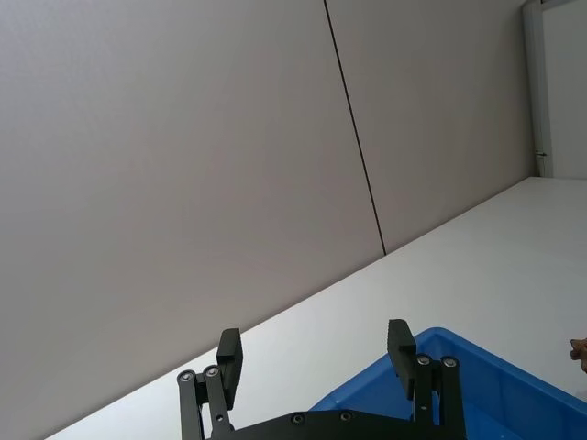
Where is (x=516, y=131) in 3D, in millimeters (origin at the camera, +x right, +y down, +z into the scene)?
(471, -177, 762)

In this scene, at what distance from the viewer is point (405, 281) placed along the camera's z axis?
0.556m

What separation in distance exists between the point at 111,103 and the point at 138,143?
5.6 centimetres

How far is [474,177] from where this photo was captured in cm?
73.2

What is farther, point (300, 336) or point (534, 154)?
point (534, 154)

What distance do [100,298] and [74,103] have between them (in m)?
0.241

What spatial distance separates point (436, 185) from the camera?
2.269 feet

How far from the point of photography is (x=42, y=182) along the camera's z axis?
416 mm

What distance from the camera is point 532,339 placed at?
388 mm

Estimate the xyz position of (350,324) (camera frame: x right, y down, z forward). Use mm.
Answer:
(77, 152, 497)

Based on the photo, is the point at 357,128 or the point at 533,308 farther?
the point at 357,128

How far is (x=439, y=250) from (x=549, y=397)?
0.378 m

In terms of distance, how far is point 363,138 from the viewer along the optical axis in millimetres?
605

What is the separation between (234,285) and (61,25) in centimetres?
38.8

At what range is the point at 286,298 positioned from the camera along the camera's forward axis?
584mm

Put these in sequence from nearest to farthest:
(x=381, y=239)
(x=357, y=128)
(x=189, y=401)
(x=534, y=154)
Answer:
(x=189, y=401) → (x=357, y=128) → (x=381, y=239) → (x=534, y=154)

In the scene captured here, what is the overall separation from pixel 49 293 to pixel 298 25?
1.606 ft

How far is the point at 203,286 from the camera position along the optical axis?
20.43 inches

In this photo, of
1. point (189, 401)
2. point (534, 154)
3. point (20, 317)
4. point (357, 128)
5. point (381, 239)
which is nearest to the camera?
point (189, 401)

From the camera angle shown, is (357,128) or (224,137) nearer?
(224,137)

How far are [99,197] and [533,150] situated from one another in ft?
2.802

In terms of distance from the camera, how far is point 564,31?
25.41 inches

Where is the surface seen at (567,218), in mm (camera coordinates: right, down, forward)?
(455, 7, 599)
